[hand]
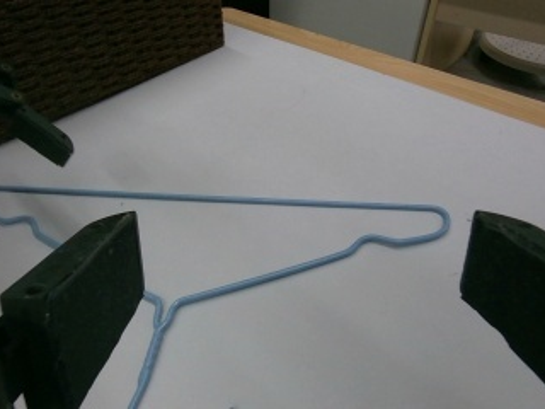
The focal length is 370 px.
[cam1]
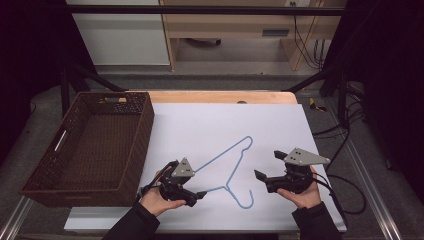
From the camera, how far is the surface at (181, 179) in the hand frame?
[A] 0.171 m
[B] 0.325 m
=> B
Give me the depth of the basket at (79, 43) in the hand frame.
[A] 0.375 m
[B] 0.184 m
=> A
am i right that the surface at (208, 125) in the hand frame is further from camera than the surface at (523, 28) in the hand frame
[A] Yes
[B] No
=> B
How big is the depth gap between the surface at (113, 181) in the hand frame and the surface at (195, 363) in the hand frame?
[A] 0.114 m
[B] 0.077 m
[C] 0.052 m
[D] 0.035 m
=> A
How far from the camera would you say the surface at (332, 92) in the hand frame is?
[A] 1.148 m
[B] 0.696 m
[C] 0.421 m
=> C
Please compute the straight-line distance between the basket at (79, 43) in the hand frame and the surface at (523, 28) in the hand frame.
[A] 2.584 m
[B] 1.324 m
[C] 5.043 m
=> B
